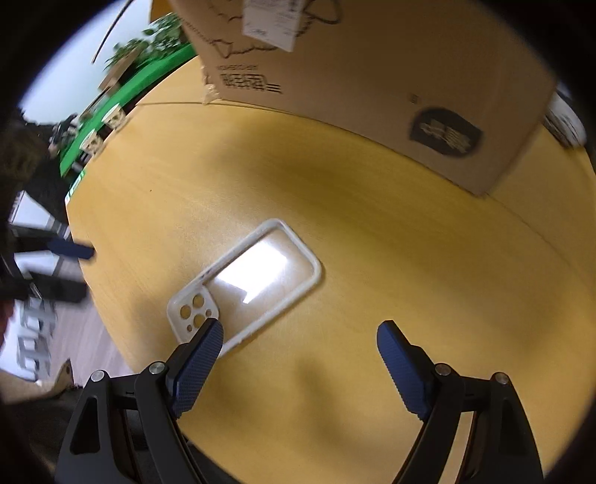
is the camera less than 90 millimetres away from pixel (349,417)
Return a boolean.
false

Pixel (225,317) and pixel (345,421): which one is nearer to the camera?
pixel (345,421)

Camera distance of pixel (269,171)?
251 millimetres

Tell me the distance from the camera to pixel (363,448).
138 millimetres

Work out how far pixel (190,250) is from the camera's viewpoint.
232 millimetres

Estimate depth: pixel (425,113).
145 millimetres

How long would a straight line from pixel (363,448) to pixel (425,113) be?
292 millimetres

